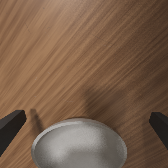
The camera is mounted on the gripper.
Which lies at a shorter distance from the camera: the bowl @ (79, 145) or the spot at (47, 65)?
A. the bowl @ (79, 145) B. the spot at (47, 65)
B

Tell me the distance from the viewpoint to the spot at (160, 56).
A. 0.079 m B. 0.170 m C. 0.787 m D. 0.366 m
A

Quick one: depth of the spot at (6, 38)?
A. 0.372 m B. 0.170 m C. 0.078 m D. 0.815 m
C

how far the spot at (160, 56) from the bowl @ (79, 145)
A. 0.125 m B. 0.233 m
A

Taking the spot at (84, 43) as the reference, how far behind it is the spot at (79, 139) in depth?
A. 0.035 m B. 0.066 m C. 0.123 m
A

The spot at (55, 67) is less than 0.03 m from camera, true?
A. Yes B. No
B

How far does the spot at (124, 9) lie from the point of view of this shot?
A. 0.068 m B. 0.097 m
A

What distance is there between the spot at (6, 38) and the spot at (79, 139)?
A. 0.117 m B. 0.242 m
A

